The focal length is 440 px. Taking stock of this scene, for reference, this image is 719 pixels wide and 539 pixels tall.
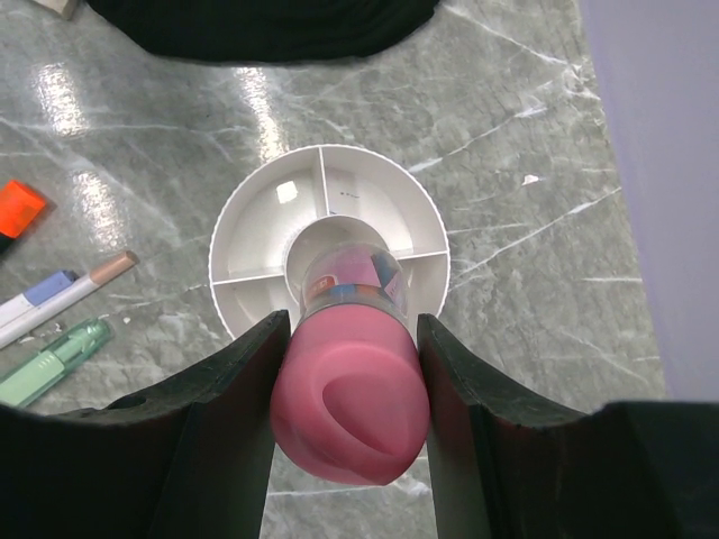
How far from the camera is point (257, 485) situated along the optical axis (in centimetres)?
10.4

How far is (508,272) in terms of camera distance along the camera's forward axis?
15.66 inches

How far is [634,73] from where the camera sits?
0.37 meters

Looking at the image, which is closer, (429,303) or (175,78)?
(429,303)

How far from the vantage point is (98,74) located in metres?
0.32

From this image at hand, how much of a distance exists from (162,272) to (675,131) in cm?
42.4

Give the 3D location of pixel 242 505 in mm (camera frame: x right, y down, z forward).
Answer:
(-26, 50, 92)

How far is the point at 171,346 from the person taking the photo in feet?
1.13

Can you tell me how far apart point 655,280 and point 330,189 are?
31.7 cm

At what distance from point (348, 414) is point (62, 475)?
0.231 ft

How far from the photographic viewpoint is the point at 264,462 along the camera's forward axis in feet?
0.36

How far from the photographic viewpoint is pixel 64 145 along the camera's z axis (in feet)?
1.06

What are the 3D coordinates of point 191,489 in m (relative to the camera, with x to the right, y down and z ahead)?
(-0.027, 0.034, 0.067)

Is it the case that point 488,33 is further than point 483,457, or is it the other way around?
point 488,33

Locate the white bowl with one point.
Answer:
(242, 225)

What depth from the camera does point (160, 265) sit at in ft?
1.12

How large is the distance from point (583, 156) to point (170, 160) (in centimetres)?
35.8

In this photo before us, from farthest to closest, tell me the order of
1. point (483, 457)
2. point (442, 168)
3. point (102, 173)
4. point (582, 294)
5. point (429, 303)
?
point (582, 294)
point (442, 168)
point (102, 173)
point (429, 303)
point (483, 457)
